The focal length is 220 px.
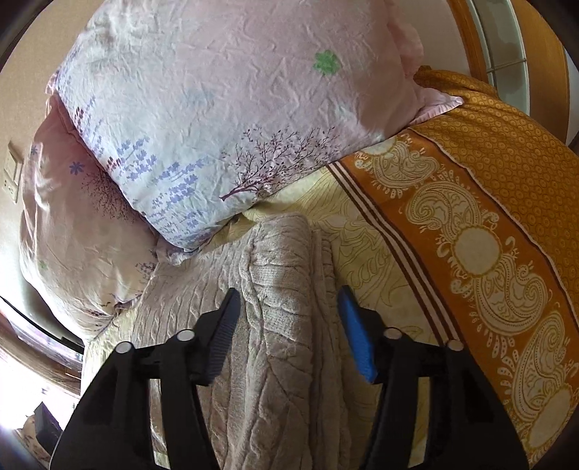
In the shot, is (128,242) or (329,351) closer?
(329,351)

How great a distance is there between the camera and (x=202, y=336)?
0.077 metres

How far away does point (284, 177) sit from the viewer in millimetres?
241

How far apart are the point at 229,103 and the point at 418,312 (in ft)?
0.724

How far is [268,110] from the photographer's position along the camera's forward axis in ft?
0.578

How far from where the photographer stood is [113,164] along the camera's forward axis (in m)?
0.206

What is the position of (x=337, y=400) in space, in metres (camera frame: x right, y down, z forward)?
(0.029, 0.099, 0.104)

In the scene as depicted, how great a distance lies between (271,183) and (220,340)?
19.1cm

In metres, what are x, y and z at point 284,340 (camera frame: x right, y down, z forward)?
(-0.003, 0.061, 0.120)

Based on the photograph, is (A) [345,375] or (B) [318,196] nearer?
(A) [345,375]

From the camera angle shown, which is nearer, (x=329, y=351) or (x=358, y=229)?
(x=329, y=351)

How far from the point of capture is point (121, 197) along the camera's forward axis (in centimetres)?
27.0

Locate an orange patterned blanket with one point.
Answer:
[488, 224]

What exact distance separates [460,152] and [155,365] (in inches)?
10.75

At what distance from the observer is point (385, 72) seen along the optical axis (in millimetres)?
167

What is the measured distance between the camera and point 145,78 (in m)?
0.137

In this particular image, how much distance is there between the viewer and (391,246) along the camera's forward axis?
6.25 inches

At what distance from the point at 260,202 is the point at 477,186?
25.0cm
